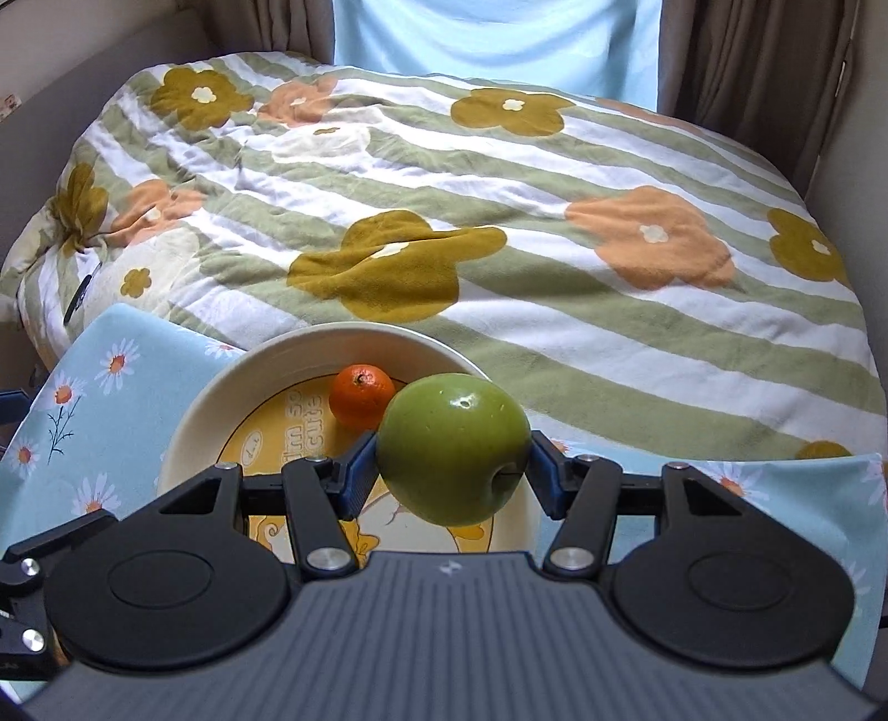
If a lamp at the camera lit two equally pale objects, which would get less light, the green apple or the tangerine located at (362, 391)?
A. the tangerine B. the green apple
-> A
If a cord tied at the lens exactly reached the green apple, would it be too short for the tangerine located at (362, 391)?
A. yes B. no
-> A
